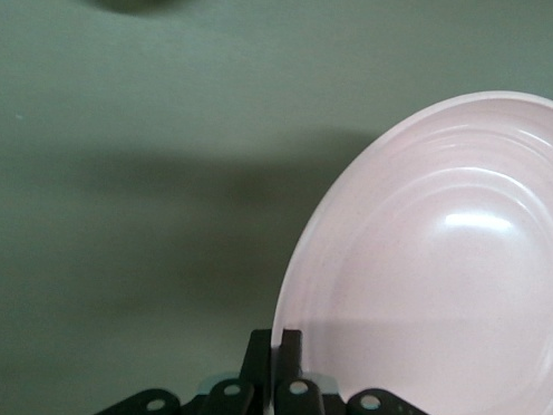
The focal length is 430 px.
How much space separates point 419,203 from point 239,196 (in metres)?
0.192

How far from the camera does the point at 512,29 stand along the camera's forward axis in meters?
0.347

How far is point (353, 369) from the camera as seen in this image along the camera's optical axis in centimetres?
17.3

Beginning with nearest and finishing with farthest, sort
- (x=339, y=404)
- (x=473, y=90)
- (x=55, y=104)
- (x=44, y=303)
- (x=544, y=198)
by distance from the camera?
(x=339, y=404)
(x=544, y=198)
(x=55, y=104)
(x=44, y=303)
(x=473, y=90)

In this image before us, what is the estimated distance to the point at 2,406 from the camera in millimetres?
341

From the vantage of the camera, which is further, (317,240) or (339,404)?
(317,240)

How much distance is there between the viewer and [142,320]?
1.137 ft

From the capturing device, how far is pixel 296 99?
0.327 m

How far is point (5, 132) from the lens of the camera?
29.6cm

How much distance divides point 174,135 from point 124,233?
0.082 meters

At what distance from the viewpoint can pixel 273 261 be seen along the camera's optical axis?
35.6 cm

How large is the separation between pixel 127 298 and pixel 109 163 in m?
0.105

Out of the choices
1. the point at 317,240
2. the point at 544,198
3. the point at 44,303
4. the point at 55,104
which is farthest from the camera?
the point at 44,303

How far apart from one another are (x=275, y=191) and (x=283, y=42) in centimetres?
11.2

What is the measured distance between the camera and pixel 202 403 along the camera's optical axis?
0.119 meters

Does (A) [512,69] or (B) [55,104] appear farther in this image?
(A) [512,69]

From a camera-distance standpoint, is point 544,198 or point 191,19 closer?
point 544,198

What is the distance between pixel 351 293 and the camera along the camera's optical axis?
16.8cm

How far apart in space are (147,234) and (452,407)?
9.26 inches

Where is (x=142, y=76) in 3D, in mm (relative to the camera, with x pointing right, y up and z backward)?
(-93, 91, -303)

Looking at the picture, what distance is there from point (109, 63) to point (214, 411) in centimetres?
25.8

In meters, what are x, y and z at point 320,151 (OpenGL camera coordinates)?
(0.035, 0.045, -0.341)

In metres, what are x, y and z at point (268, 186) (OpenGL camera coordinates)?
(-0.006, 0.016, -0.340)
